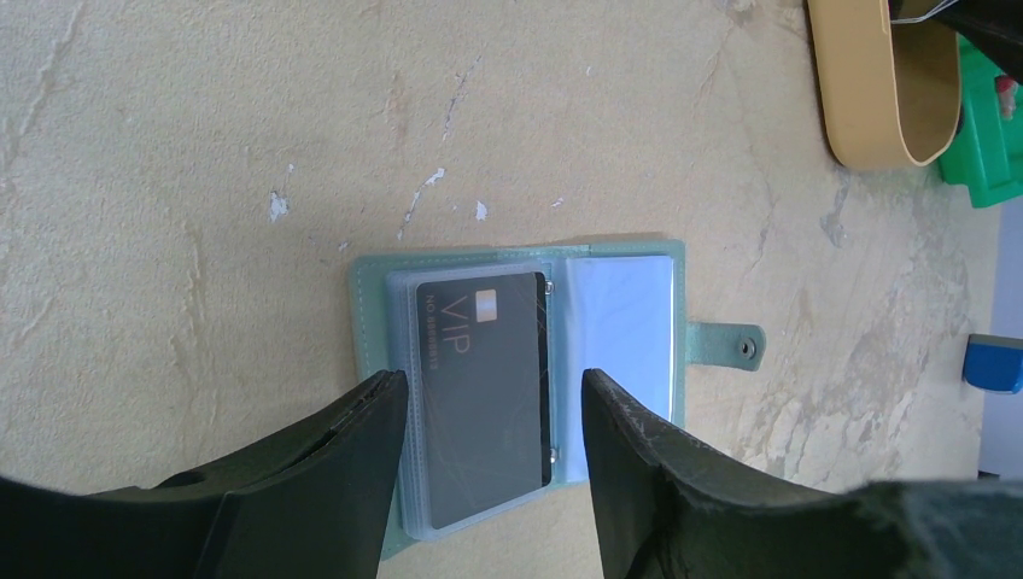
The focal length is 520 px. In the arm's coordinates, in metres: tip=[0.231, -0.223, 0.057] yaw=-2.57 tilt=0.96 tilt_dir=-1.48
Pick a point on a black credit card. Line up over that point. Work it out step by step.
Black credit card: at (480, 314)
Going straight down, the gripper lands at: (442, 366)
Offset right in the picture ≈ 0.014 m
Offset up in the picture ≈ 0.017 m
Picture right, in the arm's axes = (cos(yaw), sin(yaw)) = (cos(-2.57), sin(-2.57)) = (-0.841, -0.541)
Picture up, in the arm's axes = (-sin(yaw), cos(yaw)) = (0.541, -0.841)
Move = offset right × picture right + offset up × picture up = 0.014 × (-0.841, -0.541) + 0.017 × (0.541, -0.841) = (-0.003, -0.022) m
Target = tip + move = (0.231, -0.223) + (-0.003, -0.022) = (0.228, -0.245) m
Length of the move = √((-0.003)² + (-0.022)²) = 0.022 m
Lined up before the move (within 0.02 m)? 0.022 ≥ 0.02, so no
